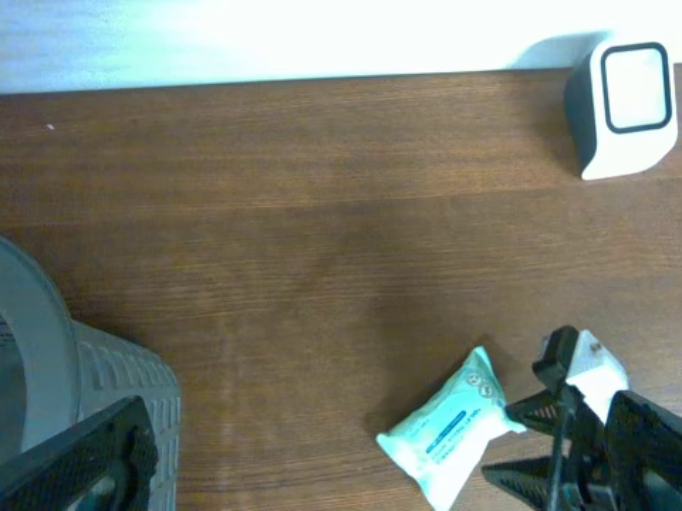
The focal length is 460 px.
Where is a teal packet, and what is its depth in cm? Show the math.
Position in the image: (435, 444)
Endpoints: (410, 474), (502, 392)
Size in the image = √((502 − 410)² + (474 − 392)²) = 123 px
Physical size ≈ 11.2 cm
Distance = focal length × physical size / size in the image = 460 × 11.2 / 123 = 41.9 cm
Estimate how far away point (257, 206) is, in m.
0.48
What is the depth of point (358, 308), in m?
0.47
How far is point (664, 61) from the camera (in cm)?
45.1
